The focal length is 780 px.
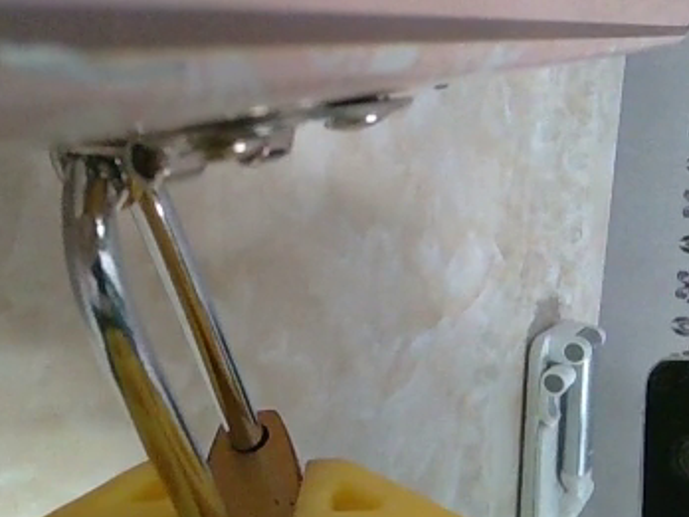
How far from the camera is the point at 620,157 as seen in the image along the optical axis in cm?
61.8

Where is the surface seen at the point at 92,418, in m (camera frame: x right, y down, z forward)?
(-0.046, 0.029, 0.140)

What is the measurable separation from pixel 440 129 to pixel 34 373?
18.0 cm

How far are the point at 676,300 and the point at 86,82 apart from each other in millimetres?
603

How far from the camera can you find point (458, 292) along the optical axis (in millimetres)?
300

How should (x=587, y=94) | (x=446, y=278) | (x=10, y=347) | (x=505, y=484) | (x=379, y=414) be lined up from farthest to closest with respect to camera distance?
(x=587, y=94)
(x=505, y=484)
(x=446, y=278)
(x=379, y=414)
(x=10, y=347)

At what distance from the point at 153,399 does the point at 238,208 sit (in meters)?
0.111

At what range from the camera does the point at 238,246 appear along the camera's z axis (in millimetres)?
174

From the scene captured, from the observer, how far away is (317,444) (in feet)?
0.707

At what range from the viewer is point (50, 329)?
129 mm

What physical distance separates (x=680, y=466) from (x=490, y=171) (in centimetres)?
16.6

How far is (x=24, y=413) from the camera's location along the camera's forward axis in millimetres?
126

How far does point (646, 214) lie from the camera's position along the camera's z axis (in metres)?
0.605

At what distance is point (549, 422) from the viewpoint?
1.276ft

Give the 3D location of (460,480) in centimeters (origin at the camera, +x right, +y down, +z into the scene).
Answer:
(4.5, 8.8, 32.3)

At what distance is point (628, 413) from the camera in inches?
23.27

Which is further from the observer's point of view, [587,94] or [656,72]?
[656,72]

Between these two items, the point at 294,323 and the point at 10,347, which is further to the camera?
the point at 294,323

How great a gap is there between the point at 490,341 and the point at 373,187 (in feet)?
0.435

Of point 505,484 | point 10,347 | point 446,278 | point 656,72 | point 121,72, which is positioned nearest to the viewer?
point 121,72

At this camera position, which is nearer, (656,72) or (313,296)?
(313,296)

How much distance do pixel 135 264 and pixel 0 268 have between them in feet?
0.108

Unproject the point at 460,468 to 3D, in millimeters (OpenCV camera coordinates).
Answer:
(45, 83, 321)
